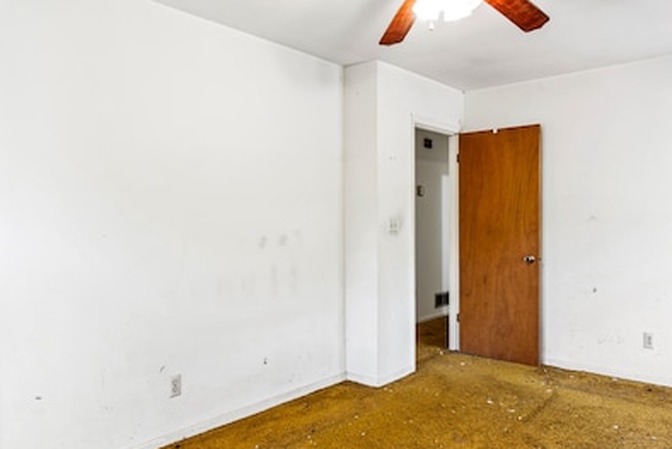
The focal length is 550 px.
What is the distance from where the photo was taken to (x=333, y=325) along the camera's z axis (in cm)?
401

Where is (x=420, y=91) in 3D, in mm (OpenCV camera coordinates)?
(674, -1049, 4308)

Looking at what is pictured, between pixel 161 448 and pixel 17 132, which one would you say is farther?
pixel 161 448

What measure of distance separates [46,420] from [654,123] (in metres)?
4.14

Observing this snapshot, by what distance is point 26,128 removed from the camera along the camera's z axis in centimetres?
248

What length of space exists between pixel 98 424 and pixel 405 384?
2.06m

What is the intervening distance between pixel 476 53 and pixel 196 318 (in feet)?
8.15

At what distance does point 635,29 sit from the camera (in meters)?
3.22

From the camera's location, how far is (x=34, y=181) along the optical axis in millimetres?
2513

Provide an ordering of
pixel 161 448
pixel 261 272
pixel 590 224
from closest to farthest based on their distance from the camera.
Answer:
pixel 161 448, pixel 261 272, pixel 590 224

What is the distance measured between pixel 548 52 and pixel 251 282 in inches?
98.8

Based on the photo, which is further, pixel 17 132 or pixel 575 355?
pixel 575 355

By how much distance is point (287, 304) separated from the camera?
367cm

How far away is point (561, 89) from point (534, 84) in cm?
23

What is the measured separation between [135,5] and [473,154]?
9.59 ft

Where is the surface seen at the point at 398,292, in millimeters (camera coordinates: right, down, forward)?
(478, 516, 4121)

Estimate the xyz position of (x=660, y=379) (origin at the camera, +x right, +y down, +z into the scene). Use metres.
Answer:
(2.34, 1.12, 3.82)

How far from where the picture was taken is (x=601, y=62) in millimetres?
3907

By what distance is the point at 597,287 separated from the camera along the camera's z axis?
13.6 ft

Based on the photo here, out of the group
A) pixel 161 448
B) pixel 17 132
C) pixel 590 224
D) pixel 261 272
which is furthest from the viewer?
pixel 590 224

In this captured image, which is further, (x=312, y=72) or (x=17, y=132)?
(x=312, y=72)

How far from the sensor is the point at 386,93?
3.97m

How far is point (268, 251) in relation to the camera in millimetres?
3553
